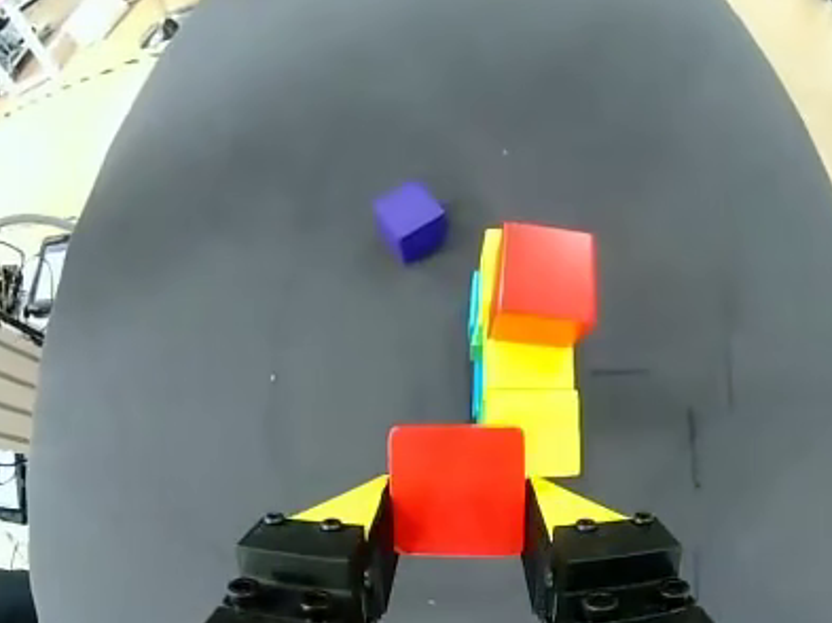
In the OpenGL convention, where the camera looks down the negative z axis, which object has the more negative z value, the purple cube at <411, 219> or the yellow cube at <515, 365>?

the purple cube

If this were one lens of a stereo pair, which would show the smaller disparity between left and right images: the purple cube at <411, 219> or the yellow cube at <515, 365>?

the purple cube

